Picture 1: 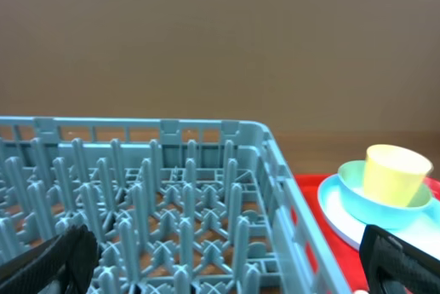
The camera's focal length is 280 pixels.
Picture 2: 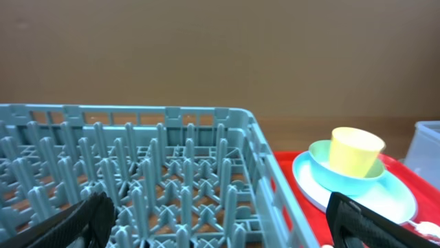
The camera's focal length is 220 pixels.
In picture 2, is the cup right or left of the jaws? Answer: right
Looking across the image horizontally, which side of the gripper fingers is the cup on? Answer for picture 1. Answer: right
